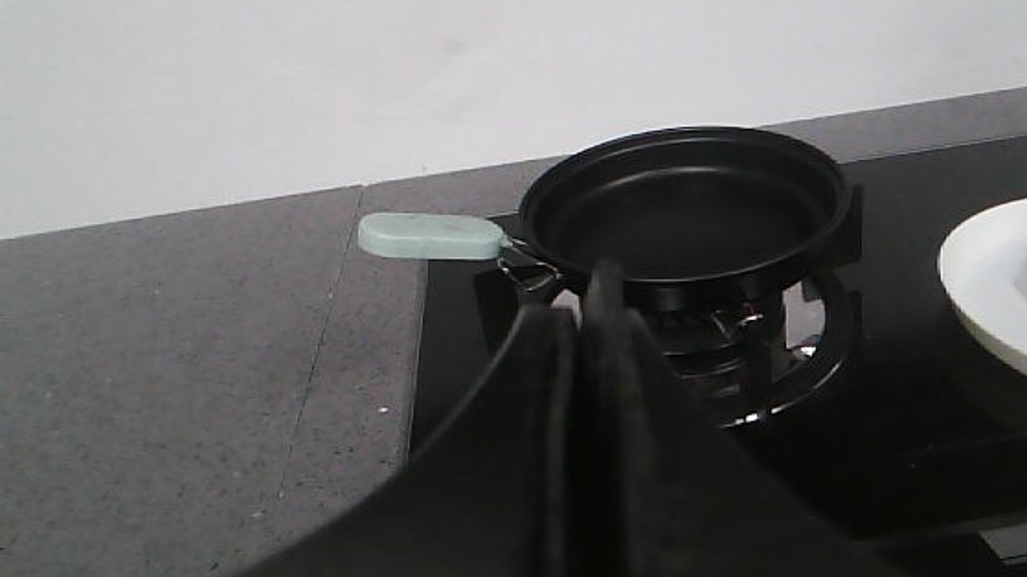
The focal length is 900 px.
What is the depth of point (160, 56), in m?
0.669
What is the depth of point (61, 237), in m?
0.704
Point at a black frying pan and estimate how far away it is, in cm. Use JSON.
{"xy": [717, 217], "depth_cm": 49.5}
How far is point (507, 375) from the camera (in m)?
0.099
